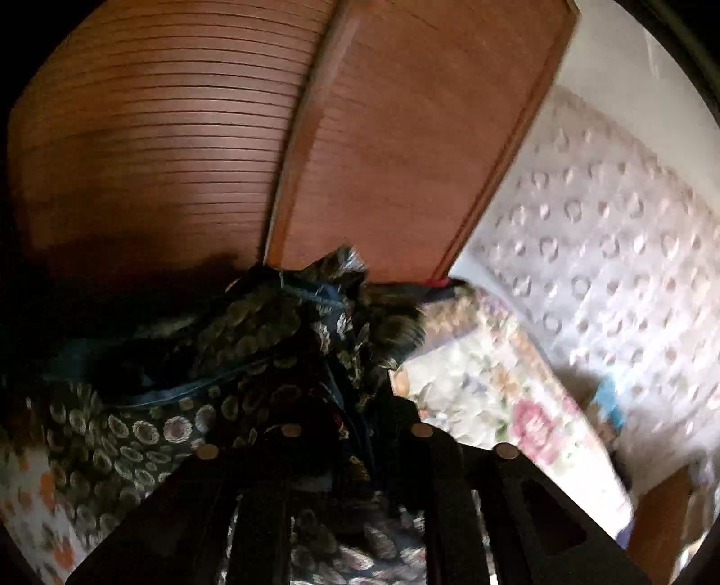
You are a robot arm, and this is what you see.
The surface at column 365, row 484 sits 0.08 metres from the camera.
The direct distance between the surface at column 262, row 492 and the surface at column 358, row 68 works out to 0.44 metres.
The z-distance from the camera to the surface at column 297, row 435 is 0.08 metres.
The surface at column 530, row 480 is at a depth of 0.05 metres.
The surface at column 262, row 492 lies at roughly 0.05 metres from the camera.
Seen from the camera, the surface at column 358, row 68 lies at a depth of 0.28 metres.
